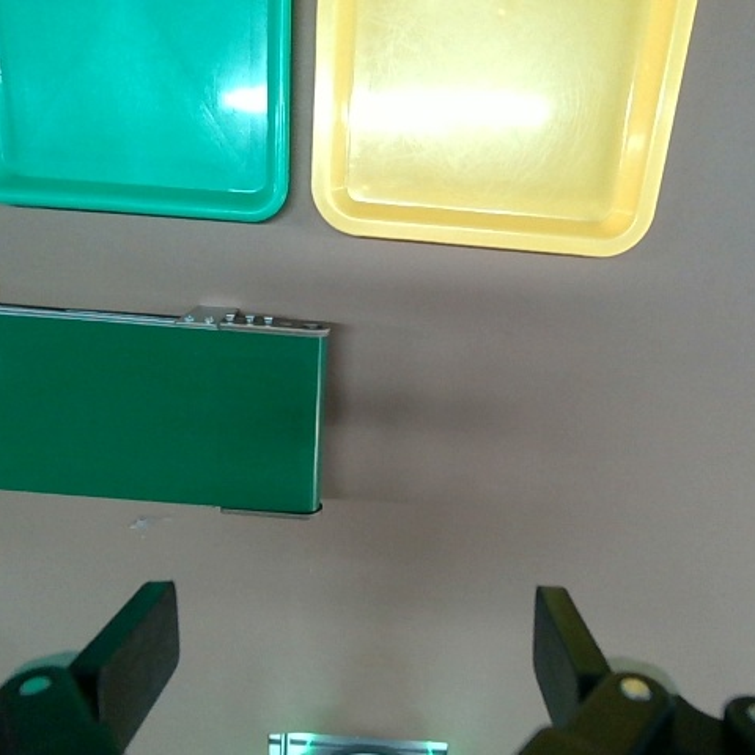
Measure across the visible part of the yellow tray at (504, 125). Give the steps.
Actual span ≈ 26.3 cm
Edge pixels: (315, 128), (670, 128)
Apparent span = 670 - 315 = 355 px
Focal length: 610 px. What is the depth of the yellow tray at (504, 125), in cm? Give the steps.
Depth = focal length · actual span / apparent span = 610 · 26.3 / 355 = 45.2 cm
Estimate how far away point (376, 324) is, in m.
0.523
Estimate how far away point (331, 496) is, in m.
0.574
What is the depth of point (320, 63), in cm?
43.7
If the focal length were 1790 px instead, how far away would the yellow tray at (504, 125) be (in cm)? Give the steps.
Depth = focal length · actual span / apparent span = 1790 · 26.3 / 355 = 132.6 cm
